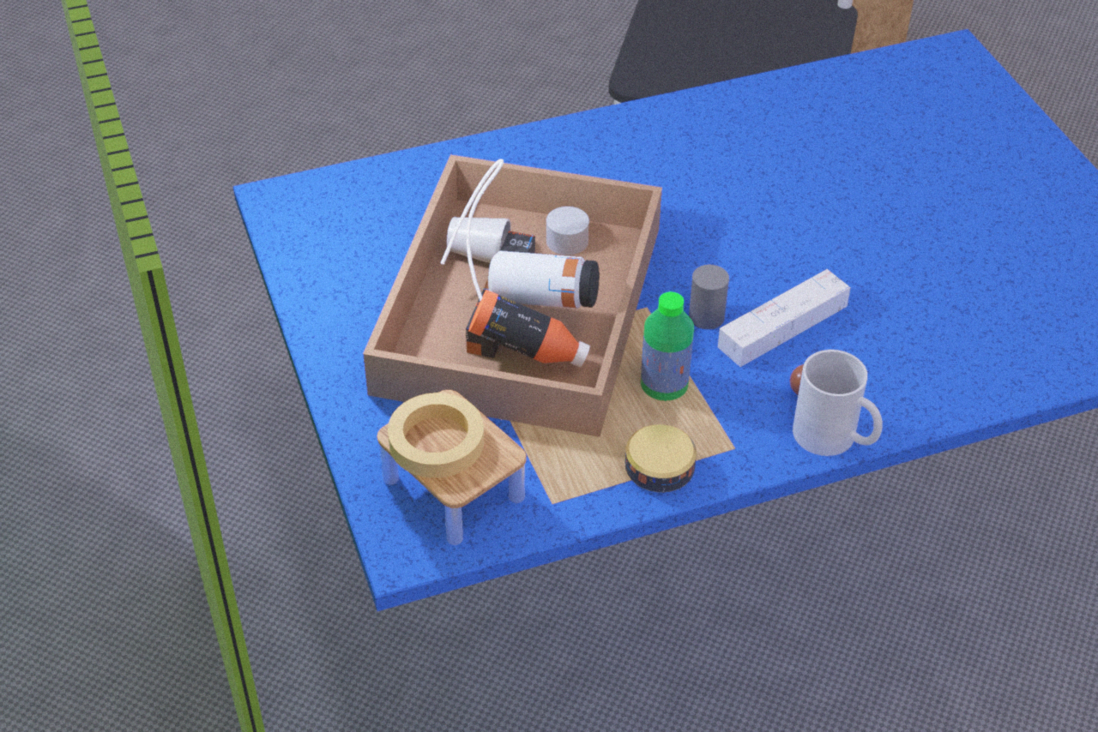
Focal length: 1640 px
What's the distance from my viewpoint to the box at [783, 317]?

It's 2.13m away.

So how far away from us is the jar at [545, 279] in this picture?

It's 2.06m away.

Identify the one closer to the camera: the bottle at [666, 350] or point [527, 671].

Looks like the bottle at [666, 350].

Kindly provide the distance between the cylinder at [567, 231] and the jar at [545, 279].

I'd say 0.19m.

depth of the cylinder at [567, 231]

2.23m or so.

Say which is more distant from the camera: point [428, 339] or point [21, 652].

That's point [21, 652].

